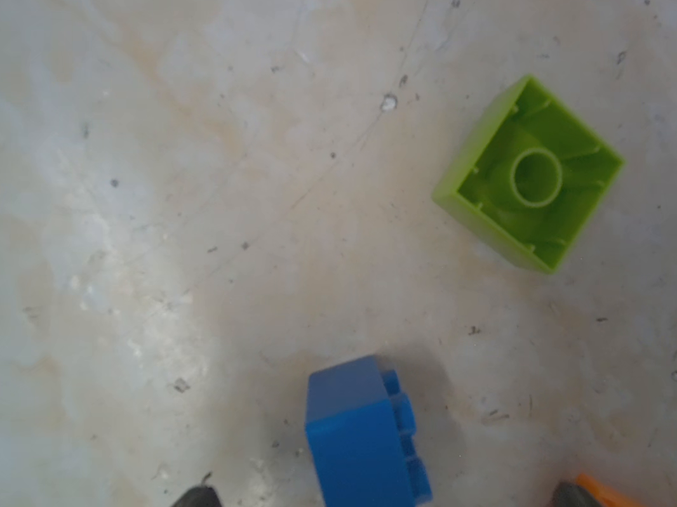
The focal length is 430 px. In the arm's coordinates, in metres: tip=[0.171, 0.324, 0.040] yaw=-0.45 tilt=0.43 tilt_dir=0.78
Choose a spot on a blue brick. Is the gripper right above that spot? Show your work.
Blue brick: pixel (361, 428)
Where the gripper would land: (390, 497)
Error right in the image ~ -0.006 m
Error up in the image ~ 0.016 m
Image right, in the arm's axes = (cos(yaw), sin(yaw)) = (cos(-0.45), sin(-0.45)) = (0.900, -0.435)
Image up, in the arm's axes = (-sin(yaw), cos(yaw)) = (0.435, 0.900)
Move = error right * image right + error up * image up = -0.006 * (0.900, -0.435) + 0.016 * (0.435, 0.900) = (0.002, 0.017) m
New position = tip + move = (0.171, 0.324) + (0.002, 0.017) = (0.173, 0.341) m
Length of the move = sqrt(0.002**2 + 0.017**2) = 0.017 m
Lined up (within 0.02 m)? 0.017 < 0.02, so yes
